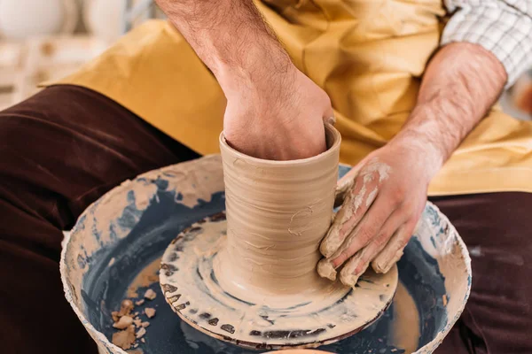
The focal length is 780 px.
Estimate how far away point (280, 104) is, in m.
0.778
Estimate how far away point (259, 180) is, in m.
0.784
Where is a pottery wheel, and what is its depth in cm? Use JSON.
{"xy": [261, 317], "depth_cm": 82.4}
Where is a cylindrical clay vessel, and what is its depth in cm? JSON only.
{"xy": [275, 222], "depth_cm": 80.7}
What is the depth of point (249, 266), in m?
0.849
